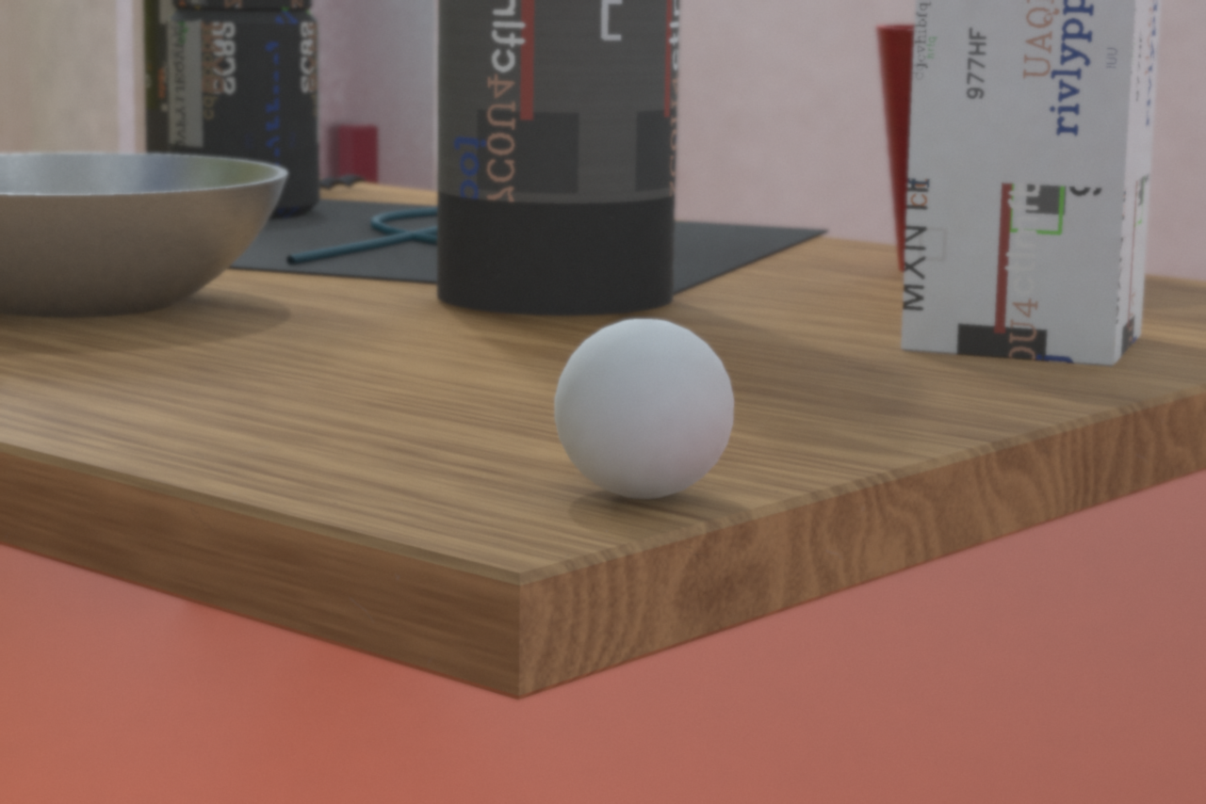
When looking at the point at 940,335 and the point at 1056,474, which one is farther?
the point at 940,335

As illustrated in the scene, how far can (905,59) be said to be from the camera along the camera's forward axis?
0.94 meters

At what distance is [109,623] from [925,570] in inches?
40.90

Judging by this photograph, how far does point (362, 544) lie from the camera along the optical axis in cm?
53.6

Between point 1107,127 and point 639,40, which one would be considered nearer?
point 1107,127

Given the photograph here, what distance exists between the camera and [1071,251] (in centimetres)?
76.4

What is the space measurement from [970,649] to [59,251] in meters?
2.06

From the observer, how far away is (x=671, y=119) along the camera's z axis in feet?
2.81

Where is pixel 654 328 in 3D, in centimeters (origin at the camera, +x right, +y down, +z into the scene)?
(1.2, -1.8, 56.4)

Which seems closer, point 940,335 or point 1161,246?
point 940,335

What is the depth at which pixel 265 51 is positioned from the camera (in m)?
1.08

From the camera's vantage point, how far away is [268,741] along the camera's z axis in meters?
2.38

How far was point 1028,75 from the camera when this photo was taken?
759 millimetres

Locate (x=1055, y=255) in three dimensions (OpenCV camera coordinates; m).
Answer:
(0.146, -0.047, 0.766)

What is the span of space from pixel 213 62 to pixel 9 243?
0.31 meters

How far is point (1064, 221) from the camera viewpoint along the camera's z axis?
0.76 metres

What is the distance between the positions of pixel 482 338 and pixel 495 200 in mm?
63
